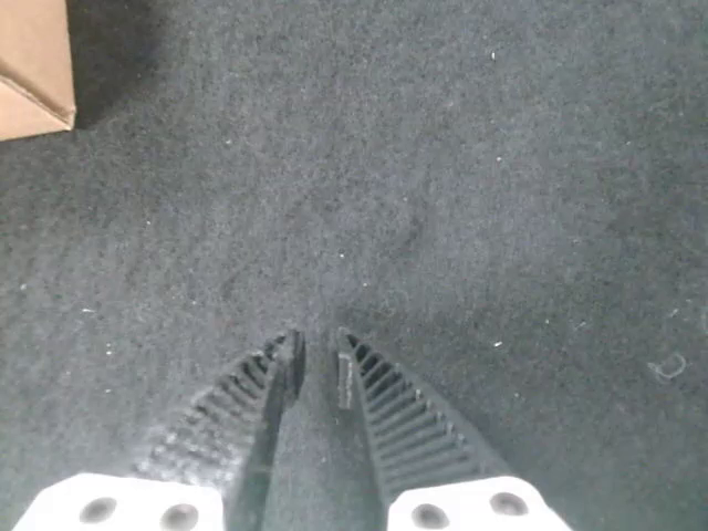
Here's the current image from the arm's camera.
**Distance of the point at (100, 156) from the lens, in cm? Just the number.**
16.6

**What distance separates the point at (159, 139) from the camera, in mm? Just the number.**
165

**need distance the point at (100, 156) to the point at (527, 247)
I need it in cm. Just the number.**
14.0

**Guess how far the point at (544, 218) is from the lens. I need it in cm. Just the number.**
15.4

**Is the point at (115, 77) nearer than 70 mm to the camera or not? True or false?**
false

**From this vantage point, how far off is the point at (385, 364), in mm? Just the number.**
115

